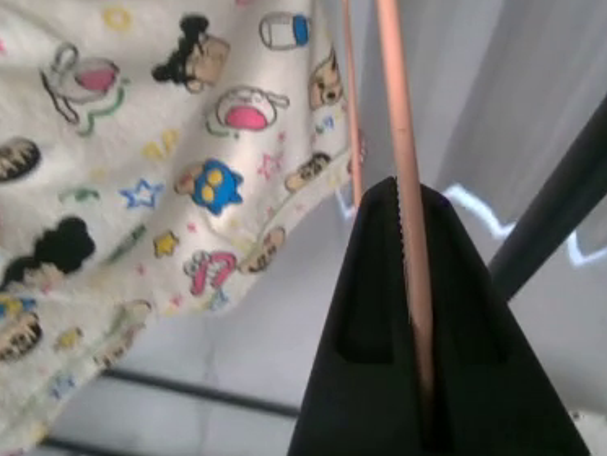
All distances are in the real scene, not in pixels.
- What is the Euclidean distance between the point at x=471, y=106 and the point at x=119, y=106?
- Around 80.3 cm.
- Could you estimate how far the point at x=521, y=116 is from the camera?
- Around 96.7 cm.
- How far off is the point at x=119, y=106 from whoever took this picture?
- Around 30.3 cm.
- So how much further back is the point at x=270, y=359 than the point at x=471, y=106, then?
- Around 15.0 cm.
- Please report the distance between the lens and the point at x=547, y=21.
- Around 78.0 cm.
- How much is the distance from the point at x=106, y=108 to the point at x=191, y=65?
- Around 5.5 cm.
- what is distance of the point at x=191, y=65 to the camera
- Around 31.8 cm.
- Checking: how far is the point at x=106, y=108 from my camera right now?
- Around 29.8 cm.
